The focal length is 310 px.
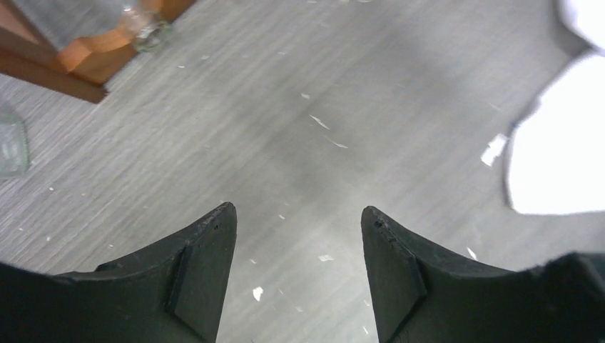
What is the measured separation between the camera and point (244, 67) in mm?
261

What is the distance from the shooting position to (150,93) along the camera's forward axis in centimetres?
26.1

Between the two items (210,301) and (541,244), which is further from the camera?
(541,244)

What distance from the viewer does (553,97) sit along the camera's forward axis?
252 millimetres

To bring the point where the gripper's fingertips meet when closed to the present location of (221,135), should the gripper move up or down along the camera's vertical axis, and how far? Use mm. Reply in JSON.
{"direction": "up", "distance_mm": 50}

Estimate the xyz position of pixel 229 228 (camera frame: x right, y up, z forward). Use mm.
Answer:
(-32, -24, 135)

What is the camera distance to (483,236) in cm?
26.1

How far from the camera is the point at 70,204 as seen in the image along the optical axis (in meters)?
0.261

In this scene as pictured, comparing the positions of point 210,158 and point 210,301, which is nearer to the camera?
point 210,301

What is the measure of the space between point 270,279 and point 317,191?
3.35 inches

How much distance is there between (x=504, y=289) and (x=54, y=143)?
32.7 cm

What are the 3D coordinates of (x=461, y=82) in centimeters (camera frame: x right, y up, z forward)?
(13.5, 7.7, 26.1)

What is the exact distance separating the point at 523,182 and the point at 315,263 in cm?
18.5

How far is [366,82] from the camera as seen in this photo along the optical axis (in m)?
0.261

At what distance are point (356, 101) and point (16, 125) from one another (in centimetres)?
28.9

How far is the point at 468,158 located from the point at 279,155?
0.161 meters

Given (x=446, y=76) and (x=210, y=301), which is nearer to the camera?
(x=210, y=301)

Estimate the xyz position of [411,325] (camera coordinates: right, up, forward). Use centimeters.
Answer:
(2.8, -3.9, 7.9)

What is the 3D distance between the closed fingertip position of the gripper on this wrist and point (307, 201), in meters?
0.112

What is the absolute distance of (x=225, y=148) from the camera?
26.1 centimetres

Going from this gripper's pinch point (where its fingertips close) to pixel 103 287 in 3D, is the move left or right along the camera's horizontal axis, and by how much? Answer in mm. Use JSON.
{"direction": "left", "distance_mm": 31}

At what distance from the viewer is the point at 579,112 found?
0.817 feet

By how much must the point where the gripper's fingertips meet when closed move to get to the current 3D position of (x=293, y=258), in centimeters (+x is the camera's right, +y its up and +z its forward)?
(-0.5, -5.4, 11.2)

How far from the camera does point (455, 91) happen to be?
261mm

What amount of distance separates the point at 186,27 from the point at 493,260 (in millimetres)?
328
